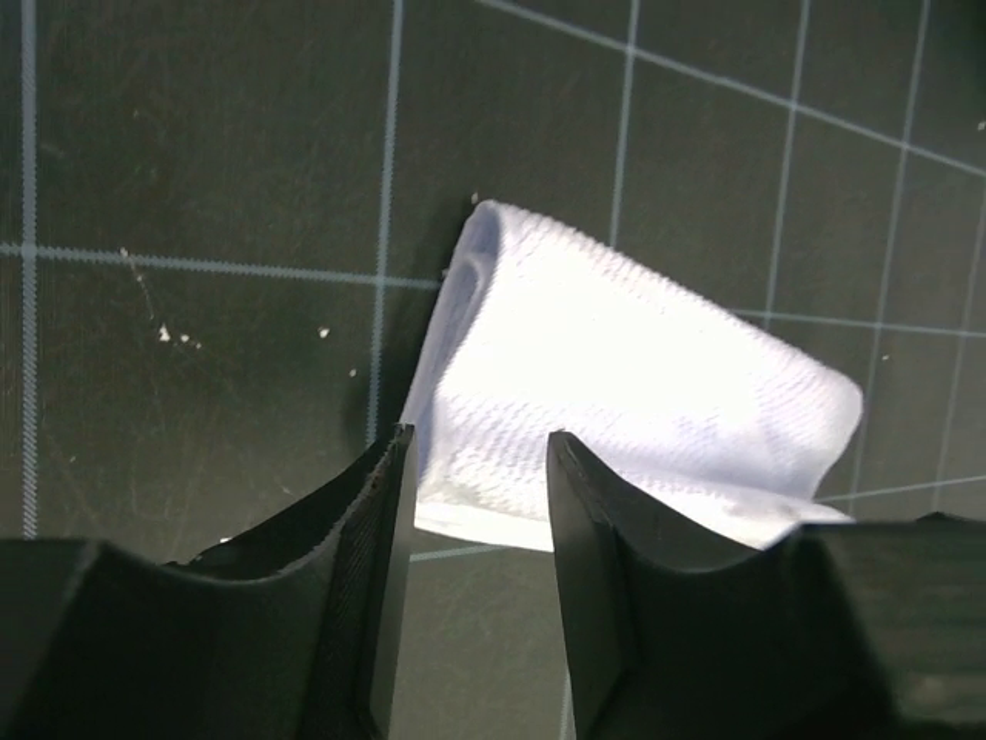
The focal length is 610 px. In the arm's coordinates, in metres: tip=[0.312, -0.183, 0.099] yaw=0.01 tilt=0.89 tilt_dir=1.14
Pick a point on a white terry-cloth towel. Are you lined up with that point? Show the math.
White terry-cloth towel: pixel (556, 332)
Spot straight below the gripper: (373, 403)
Error right in the picture ≈ 0.062 m
Error up in the picture ≈ 0.026 m
Picture right, in the arm's axes = (cos(yaw), sin(yaw)) = (cos(0.01), sin(0.01)) = (1.000, 0.010)
Picture up, in the arm's axes = (-sin(yaw), cos(yaw)) = (-0.010, 1.000)
Move = error right × picture right + error up × picture up = 0.062 × (1.000, 0.010) + 0.026 × (-0.010, 1.000) = (0.062, 0.027) m
New position = tip + move = (0.312, -0.183) + (0.062, 0.027) = (0.374, -0.156) m
Distance to move = √(0.062² + 0.027²) = 0.068 m
Lined up (within 0.02 m)? 0.068 ≥ 0.02, so no
